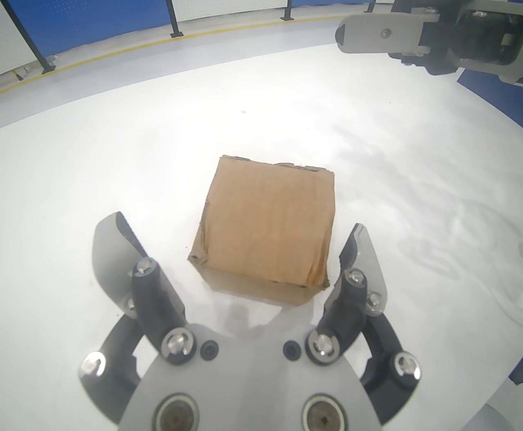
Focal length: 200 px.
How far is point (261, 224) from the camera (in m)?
0.108
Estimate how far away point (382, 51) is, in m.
0.113
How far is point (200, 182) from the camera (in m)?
0.236
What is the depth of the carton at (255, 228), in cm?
10.9
